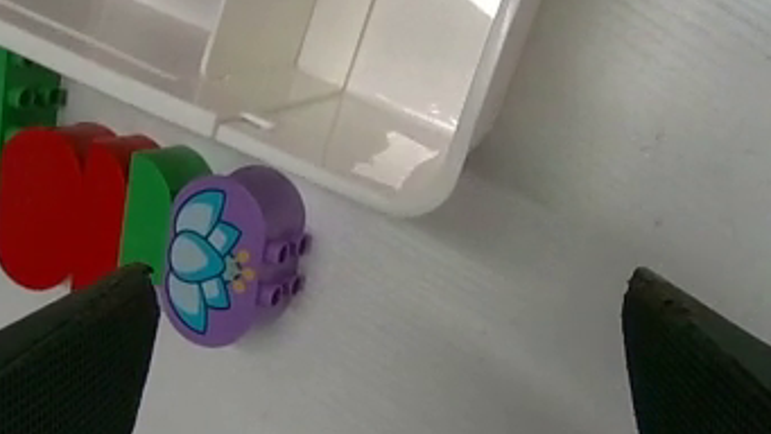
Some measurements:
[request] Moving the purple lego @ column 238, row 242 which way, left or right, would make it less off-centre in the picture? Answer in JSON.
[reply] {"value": "right"}
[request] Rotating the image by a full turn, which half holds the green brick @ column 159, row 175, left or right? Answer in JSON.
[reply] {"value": "left"}
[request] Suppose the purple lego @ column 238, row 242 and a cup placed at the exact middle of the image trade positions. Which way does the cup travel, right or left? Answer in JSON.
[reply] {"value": "left"}
